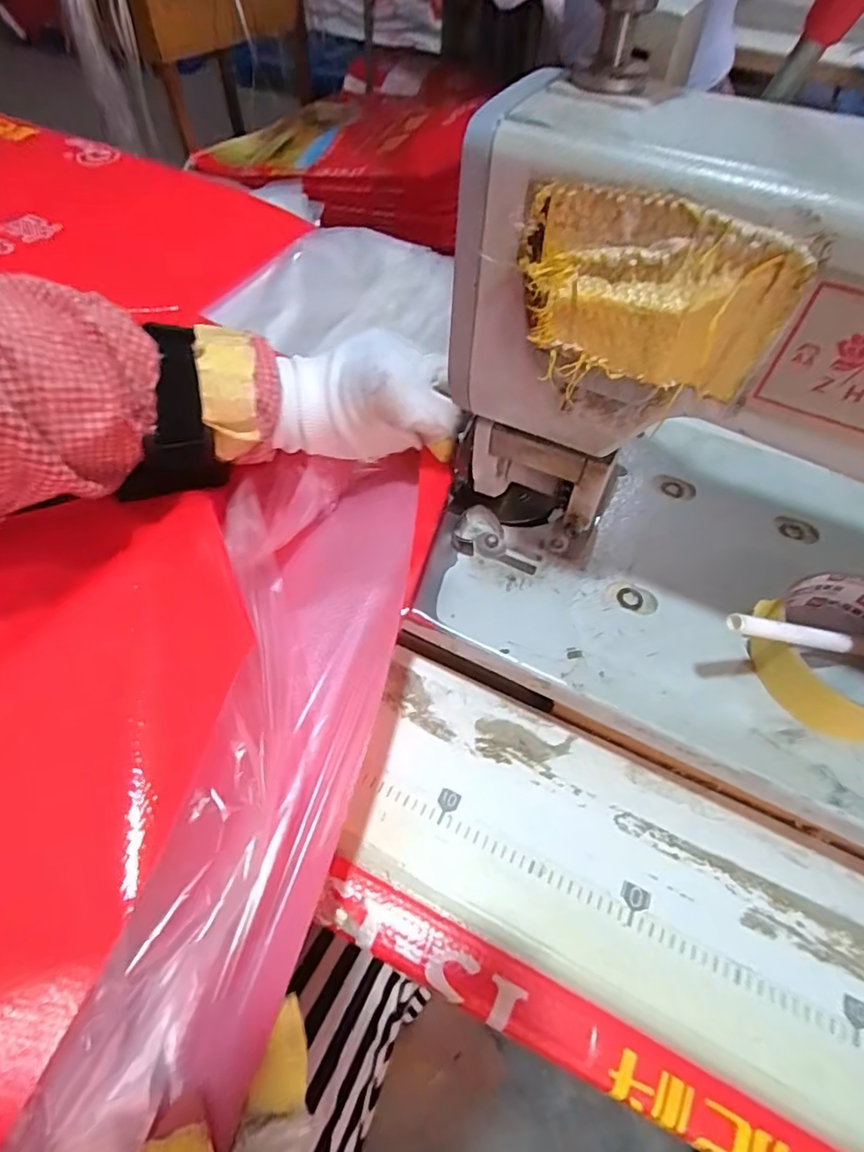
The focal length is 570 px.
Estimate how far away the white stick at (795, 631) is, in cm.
26.0
